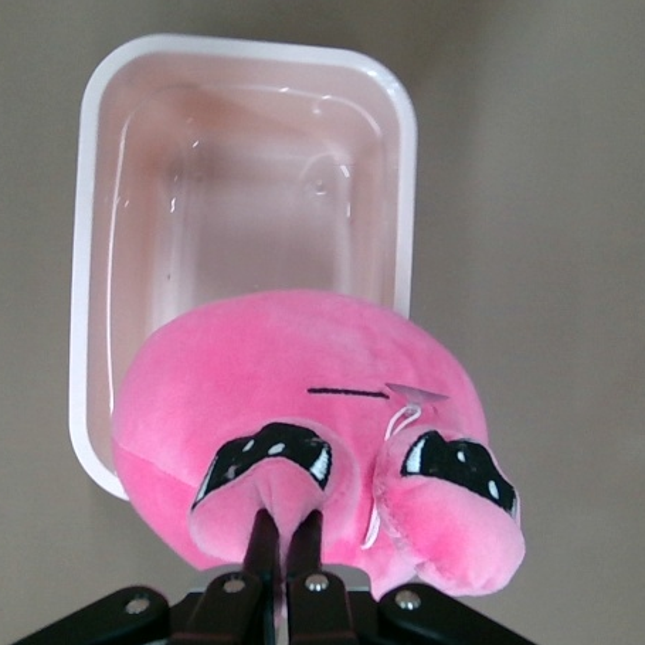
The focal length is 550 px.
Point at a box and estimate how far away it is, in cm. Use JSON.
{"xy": [95, 281], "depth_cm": 38.2}
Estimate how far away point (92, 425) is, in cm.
38.2
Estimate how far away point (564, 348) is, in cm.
54.4
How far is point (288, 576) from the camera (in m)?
0.13
